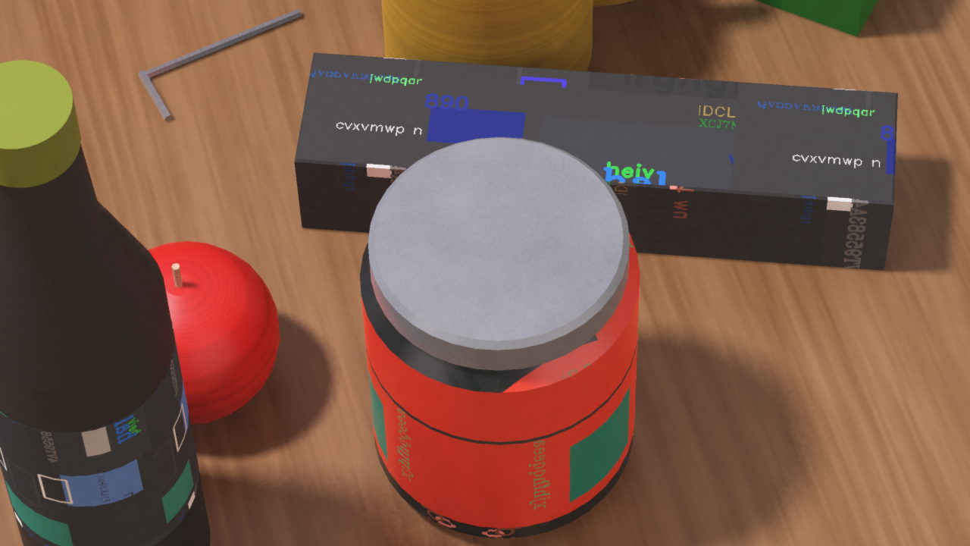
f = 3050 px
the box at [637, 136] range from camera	1.039 m
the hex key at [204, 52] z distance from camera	1.112 m
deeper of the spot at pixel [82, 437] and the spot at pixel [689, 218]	the spot at pixel [689, 218]
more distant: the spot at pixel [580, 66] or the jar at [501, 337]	the spot at pixel [580, 66]
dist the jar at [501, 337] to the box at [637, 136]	0.157 m
